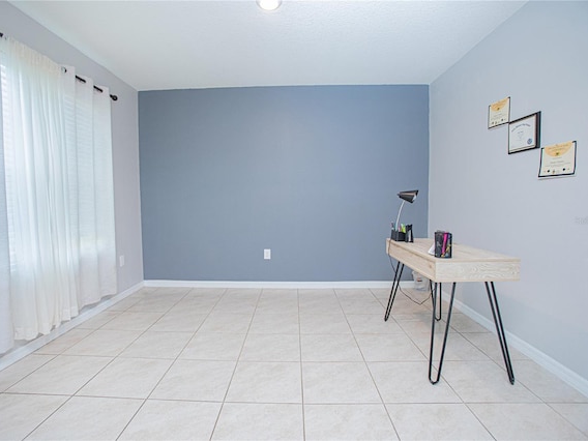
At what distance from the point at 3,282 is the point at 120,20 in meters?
1.99

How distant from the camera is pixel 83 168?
2.22m

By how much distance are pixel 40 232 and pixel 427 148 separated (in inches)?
151

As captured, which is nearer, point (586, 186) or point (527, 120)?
point (586, 186)

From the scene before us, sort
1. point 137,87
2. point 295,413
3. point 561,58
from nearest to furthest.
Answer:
point 295,413
point 561,58
point 137,87

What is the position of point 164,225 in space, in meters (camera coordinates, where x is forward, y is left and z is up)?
(3.28, 1.67, -0.06)

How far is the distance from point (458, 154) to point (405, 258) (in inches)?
54.8

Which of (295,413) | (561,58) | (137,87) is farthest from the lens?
(137,87)

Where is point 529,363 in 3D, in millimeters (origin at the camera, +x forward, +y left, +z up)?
(1837, -1551, -949)

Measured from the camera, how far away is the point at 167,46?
227 centimetres

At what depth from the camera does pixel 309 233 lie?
130 inches

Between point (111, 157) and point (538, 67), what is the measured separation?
11.7ft

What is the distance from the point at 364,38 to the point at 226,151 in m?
1.87

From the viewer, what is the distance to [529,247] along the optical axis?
6.31ft

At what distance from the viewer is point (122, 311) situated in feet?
8.50

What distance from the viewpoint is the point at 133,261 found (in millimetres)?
3104

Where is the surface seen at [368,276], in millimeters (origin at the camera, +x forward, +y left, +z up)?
(3332, -905, -699)

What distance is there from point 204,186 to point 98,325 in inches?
70.5

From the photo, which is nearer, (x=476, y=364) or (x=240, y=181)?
(x=476, y=364)

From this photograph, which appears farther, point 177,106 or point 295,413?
point 177,106

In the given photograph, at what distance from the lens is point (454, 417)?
4.46 feet

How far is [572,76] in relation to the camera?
1.63m

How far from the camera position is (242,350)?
193 centimetres
